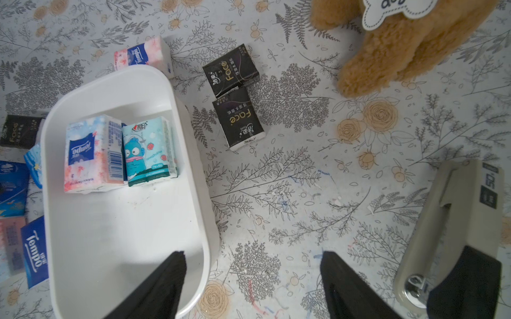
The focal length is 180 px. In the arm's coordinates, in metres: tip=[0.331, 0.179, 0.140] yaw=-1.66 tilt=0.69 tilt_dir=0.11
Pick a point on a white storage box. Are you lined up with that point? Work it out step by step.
White storage box: at (114, 233)
Going straight down, the gripper lands at: (269, 228)
Error right in the picture ≈ -0.204 m
Error up in the picture ≈ -0.011 m
Picture right, in the arm's axes = (cos(yaw), sin(yaw)) = (cos(-1.66), sin(-1.66)) = (-0.089, -0.996)
Picture up, in the arm's axes = (-sin(yaw), cos(yaw)) = (0.996, -0.089)
Move = error right · picture right + error up · picture up = -0.204 · (-0.089, -0.996) + (-0.011) · (0.996, -0.089) = (0.007, 0.204) m
Goal = tip + move = (0.331, 0.179) + (0.007, 0.204) = (0.338, 0.383) m
Distance to move = √(0.007² + 0.204²) = 0.204 m
Lined up (within 0.02 m)? 0.204 ≥ 0.02, so no
